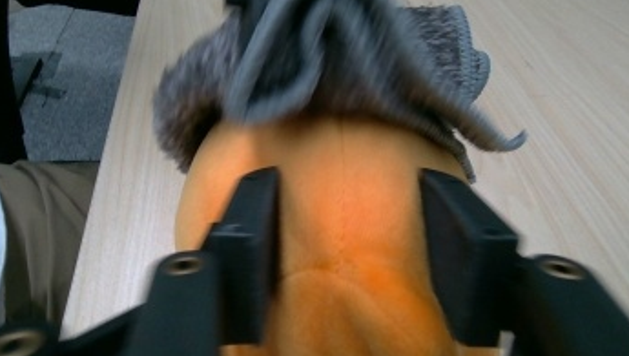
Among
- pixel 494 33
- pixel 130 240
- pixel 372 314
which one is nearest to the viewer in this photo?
pixel 372 314

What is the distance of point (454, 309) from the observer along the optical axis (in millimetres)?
76

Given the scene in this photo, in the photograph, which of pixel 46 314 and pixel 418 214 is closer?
pixel 418 214

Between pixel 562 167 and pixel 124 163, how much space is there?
289 millimetres

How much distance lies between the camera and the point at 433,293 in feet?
0.272

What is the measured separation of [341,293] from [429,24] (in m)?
0.079

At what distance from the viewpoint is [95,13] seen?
150.3cm

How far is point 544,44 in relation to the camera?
387mm

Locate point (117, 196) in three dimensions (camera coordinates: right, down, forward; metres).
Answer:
(-0.110, 0.010, 0.219)

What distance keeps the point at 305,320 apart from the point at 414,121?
0.169 feet

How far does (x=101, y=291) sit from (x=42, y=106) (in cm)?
123.8

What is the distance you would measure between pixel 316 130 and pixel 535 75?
0.331 meters

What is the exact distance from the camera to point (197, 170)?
0.098m

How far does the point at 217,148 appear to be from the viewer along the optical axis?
9.8 cm

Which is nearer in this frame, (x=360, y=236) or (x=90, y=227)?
(x=360, y=236)

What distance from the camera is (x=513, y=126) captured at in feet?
0.980

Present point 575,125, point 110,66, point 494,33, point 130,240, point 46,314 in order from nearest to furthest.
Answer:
point 130,240
point 46,314
point 575,125
point 494,33
point 110,66

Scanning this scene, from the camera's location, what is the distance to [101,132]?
1.133 m

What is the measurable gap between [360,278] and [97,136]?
1.227 m

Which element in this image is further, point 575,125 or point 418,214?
point 575,125

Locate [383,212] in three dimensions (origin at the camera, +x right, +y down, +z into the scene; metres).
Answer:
(0.015, 0.007, 0.086)

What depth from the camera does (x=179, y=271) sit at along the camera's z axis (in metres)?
0.063

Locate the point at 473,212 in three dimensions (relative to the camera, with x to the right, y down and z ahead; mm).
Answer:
(30, 6, 75)
